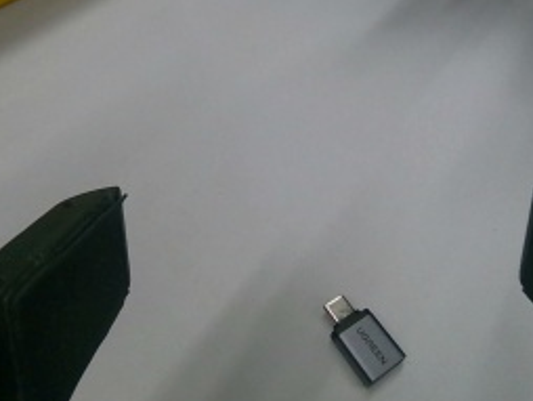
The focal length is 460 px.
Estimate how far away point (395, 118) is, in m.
0.20
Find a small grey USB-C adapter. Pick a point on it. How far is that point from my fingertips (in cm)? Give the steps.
Where the fingertips would meet: at (316, 210), depth: about 11.4 cm
Small grey USB-C adapter: at (366, 339), depth: about 13.8 cm
Forward = object depth - fingertip depth = 13.8 - 11.4 = 2.4 cm
Right of the fingertips: about 1.7 cm
Down from the fingertips: about 4.1 cm
Total distance = sqrt(forward^2 + right^2 + down^2) = sqrt(2.4^2 + 1.7^2 + 4.1^2) = 5.0 cm
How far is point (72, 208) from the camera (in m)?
0.08
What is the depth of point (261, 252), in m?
0.16
